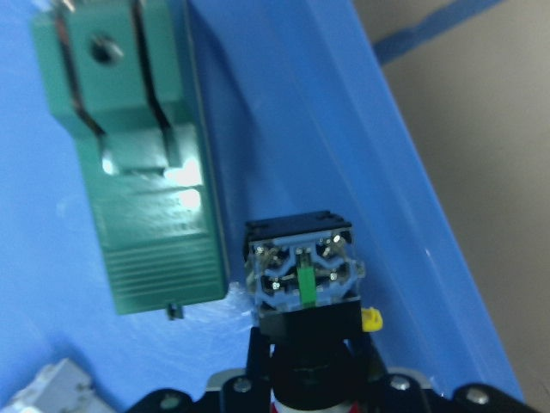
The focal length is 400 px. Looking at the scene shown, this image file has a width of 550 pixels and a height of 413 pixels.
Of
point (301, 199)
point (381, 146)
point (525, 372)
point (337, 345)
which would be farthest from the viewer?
point (525, 372)

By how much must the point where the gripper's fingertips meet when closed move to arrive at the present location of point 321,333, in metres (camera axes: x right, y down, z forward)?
(0.003, -0.015, -0.024)

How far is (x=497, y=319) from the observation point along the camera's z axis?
223 mm

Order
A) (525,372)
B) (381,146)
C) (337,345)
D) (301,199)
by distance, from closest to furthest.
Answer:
(337,345), (381,146), (301,199), (525,372)

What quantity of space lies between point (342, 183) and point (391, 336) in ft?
0.291

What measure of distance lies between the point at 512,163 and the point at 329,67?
0.377ft

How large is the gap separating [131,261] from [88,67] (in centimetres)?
7.5

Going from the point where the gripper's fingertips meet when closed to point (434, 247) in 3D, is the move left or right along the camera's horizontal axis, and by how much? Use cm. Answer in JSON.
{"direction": "right", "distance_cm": 6.1}

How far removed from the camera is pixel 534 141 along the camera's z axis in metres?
0.208

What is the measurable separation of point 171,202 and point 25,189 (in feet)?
0.272

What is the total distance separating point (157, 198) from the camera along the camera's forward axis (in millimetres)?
157

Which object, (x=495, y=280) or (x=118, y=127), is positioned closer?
(x=118, y=127)

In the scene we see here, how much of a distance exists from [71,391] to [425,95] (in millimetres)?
225

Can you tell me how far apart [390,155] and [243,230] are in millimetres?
79

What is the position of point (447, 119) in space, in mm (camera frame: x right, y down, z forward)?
(86, -44, 202)

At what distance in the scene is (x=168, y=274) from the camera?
0.164 meters

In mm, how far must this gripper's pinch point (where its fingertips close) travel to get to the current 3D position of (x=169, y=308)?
61

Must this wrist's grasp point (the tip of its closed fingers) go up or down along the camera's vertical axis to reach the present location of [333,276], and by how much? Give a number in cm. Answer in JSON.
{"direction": "up", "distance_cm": 3.4}

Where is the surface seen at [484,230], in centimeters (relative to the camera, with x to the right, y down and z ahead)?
(11.1, 1.3, 21.4)

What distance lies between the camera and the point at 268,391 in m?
0.113

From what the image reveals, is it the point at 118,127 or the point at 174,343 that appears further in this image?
the point at 174,343

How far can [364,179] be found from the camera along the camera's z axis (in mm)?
191

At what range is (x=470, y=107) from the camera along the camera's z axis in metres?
0.202

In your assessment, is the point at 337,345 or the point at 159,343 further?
the point at 159,343

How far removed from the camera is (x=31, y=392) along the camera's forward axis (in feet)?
0.614

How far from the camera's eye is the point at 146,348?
0.207m

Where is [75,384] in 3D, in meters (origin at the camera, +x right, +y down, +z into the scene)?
(-0.100, 0.087, 0.194)
